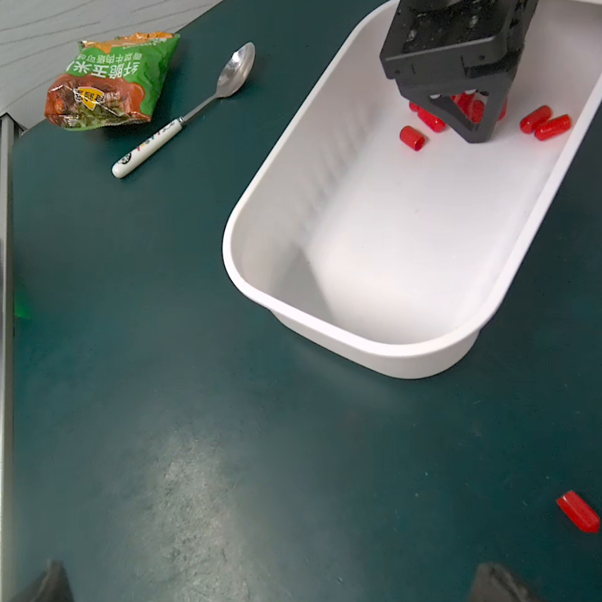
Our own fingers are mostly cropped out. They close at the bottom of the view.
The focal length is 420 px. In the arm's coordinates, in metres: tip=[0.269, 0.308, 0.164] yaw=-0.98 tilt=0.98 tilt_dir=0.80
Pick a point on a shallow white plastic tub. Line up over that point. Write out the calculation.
Shallow white plastic tub: pixel (375, 237)
Spot straight below the gripper: (347, 598)
Offset right in the image ≈ 0.040 m
Offset up in the image ≈ 0.220 m
Image right, in the arm's axes = (cos(yaw), sin(yaw)) = (cos(-0.98), sin(-0.98)) = (0.557, -0.830)
Image up, in the arm's axes = (-sin(yaw), cos(yaw)) = (0.830, 0.557)
Move = offset right * image right + offset up * image up = 0.040 * (0.557, -0.830) + 0.220 * (0.830, 0.557) = (0.205, 0.089) m
Target = tip + move = (0.269, 0.308) + (0.205, 0.089) = (0.474, 0.397) m
Distance to move = sqrt(0.205^2 + 0.089^2) = 0.223 m
Lined up to begin with (within 0.02 m)? 0.223 >= 0.02, so no
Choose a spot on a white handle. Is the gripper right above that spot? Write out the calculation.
White handle: pixel (152, 144)
Spot straight below the gripper: (347, 598)
Offset right in the image ≈ -0.168 m
Offset up in the image ≈ 0.387 m
Image right, in the arm's axes = (cos(yaw), sin(yaw)) = (cos(-0.98), sin(-0.98)) = (0.557, -0.830)
Image up, in the arm's axes = (-sin(yaw), cos(yaw)) = (0.830, 0.557)
Move = offset right * image right + offset up * image up = -0.168 * (0.557, -0.830) + 0.387 * (0.830, 0.557) = (0.228, 0.355) m
Target = tip + move = (0.269, 0.308) + (0.228, 0.355) = (0.497, 0.663) m
Distance to move = sqrt(0.228^2 + 0.355^2) = 0.422 m
Lined up (within 0.02 m)? 0.422 >= 0.02, so no
